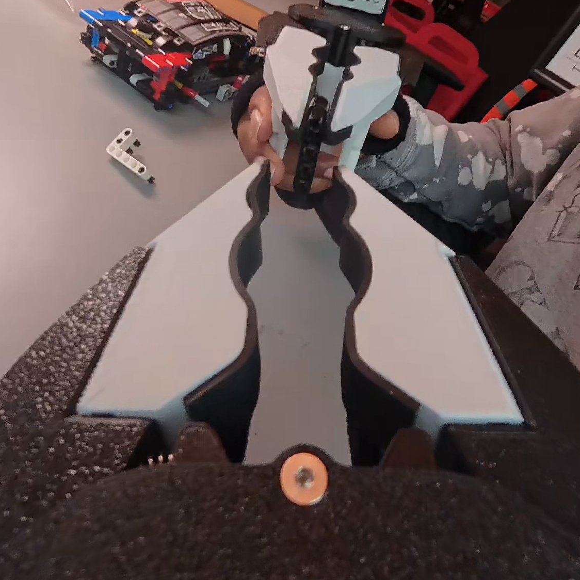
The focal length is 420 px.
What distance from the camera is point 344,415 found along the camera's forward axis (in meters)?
0.246

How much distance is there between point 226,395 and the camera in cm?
7.4

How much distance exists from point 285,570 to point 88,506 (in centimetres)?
2.4

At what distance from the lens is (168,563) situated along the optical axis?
0.170 feet

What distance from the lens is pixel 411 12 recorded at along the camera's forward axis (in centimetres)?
115.6

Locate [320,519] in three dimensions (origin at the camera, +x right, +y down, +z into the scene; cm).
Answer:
(0.4, 2.6, 5.5)

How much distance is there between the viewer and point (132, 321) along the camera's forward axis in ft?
0.266

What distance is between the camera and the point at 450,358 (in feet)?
0.243

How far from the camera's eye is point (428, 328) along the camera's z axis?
79mm

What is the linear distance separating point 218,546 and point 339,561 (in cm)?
1.3

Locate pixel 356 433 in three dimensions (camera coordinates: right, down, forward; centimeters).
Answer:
(3.7, 7.2, 24.0)

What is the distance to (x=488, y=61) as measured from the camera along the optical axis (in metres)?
1.022

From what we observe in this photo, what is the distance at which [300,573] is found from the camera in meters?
0.051

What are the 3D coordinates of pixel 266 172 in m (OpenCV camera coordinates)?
(-0.007, -0.037, 0.122)
